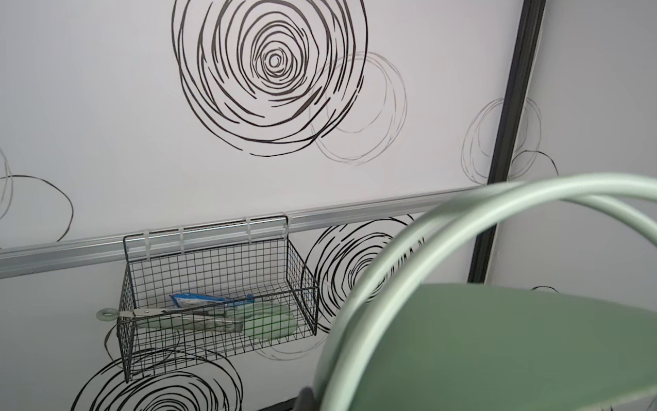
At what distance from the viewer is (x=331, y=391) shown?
0.079 meters

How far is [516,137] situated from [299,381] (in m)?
0.730

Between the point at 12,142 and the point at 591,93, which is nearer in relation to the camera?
the point at 12,142

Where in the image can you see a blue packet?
[199, 301]

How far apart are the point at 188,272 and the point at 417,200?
478 mm

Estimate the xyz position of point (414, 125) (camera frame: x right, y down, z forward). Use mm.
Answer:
(176, -153, 705)

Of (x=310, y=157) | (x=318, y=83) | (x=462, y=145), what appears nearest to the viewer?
(x=318, y=83)

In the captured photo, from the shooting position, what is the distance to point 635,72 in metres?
0.579

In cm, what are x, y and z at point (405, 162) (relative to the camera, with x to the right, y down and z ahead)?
(16.2, -8.5, 72.7)

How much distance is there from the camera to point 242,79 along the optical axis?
54.9 centimetres

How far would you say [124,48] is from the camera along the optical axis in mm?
476

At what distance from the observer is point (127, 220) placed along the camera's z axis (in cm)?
55.3

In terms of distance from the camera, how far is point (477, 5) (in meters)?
0.672

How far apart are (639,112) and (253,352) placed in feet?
2.717

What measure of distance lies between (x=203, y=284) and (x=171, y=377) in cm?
22.0

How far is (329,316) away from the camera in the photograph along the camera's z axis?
79.3 centimetres

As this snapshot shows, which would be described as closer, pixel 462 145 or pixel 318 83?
pixel 318 83

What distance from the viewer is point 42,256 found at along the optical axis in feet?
1.617
